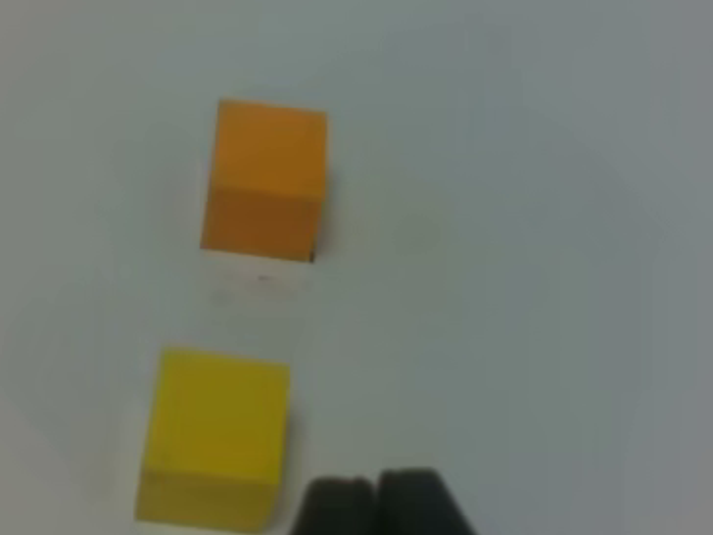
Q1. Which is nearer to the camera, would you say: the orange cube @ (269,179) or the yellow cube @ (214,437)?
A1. the yellow cube

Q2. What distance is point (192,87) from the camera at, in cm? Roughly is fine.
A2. ~49 cm

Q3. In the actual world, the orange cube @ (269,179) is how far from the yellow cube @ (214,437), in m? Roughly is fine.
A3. ~0.10 m

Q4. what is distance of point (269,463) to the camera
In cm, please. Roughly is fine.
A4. ~36 cm

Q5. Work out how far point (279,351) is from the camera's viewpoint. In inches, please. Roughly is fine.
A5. ~17 in

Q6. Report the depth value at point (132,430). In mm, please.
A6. ~393 mm

